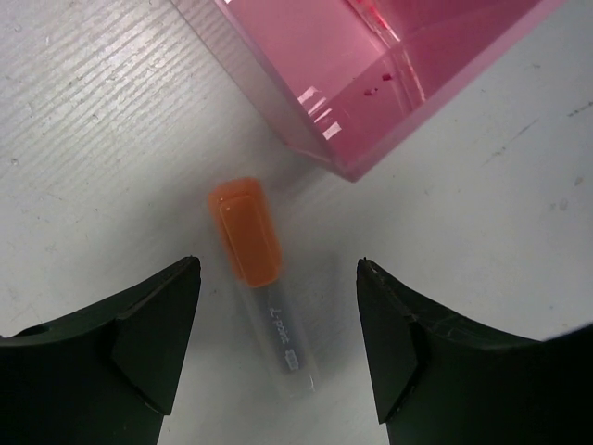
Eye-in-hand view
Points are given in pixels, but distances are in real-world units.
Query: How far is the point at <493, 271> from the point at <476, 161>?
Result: 7 centimeters
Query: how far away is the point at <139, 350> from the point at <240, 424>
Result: 13 centimeters
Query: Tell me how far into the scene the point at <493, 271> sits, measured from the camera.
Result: 21 centimeters
